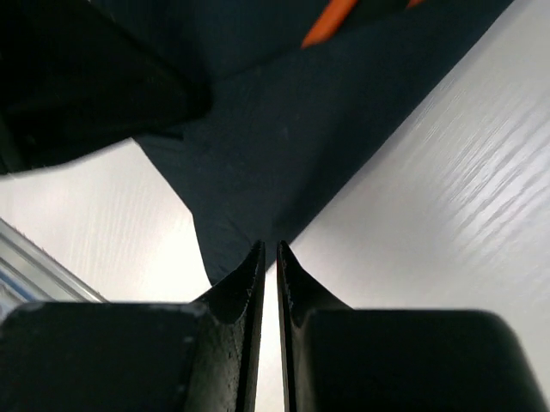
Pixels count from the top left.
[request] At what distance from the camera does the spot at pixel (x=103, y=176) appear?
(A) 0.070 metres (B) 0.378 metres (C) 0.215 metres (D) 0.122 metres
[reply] C
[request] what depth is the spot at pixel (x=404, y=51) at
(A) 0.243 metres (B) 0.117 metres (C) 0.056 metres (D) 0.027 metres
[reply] B
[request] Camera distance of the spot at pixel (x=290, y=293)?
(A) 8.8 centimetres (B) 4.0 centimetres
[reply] A
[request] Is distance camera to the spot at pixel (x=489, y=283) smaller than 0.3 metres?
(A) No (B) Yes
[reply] B
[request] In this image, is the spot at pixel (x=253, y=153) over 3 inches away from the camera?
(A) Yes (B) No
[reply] A
